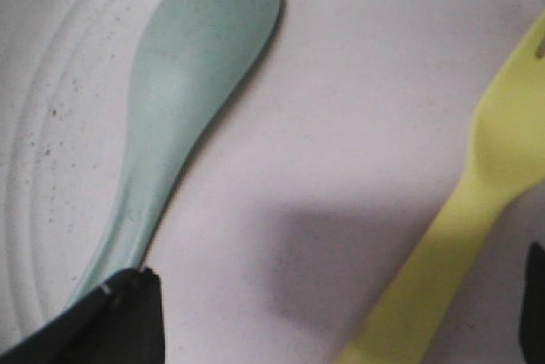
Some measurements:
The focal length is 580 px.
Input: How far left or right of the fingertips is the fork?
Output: right 1.9 in
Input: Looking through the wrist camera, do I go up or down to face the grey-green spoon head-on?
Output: up
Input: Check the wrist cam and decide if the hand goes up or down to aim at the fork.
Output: up
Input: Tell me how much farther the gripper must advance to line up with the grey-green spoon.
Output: 2.6 in
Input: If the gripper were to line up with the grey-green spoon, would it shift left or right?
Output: left
